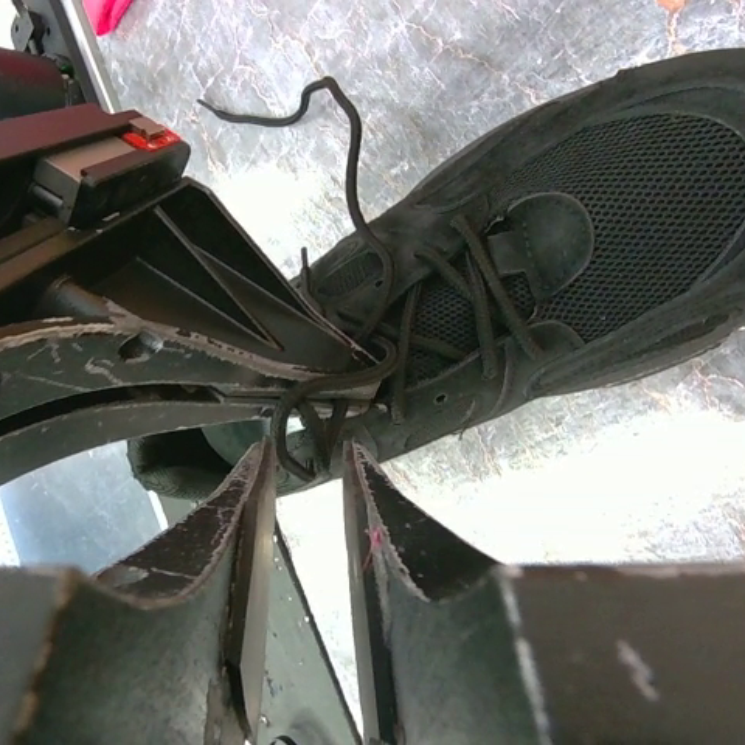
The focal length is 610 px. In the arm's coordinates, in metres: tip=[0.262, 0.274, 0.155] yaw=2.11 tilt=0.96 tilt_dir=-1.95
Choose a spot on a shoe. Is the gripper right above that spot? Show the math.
Shoe: at (627, 224)
Spot straight below the gripper: (414, 422)
Gap right in the image ≈ 0.051 m
Gap up in the image ≈ 0.058 m
Image right, in the arm's axes = (cos(yaw), sin(yaw)) = (cos(2.11), sin(2.11)) = (-0.513, 0.858)
Image up, in the arm's axes = (-sin(yaw), cos(yaw)) = (-0.858, -0.513)
Move = gap right × image right + gap up × image up = 0.051 × (-0.513, 0.858) + 0.058 × (-0.858, -0.513) = (-0.076, 0.014) m
Goal = tip + move = (0.262, 0.274) + (-0.076, 0.014) = (0.186, 0.288) m
Length of the move = √((-0.076)² + 0.014²) = 0.077 m
Lined up (within 0.02 m)? 0.077 ≥ 0.02, so no
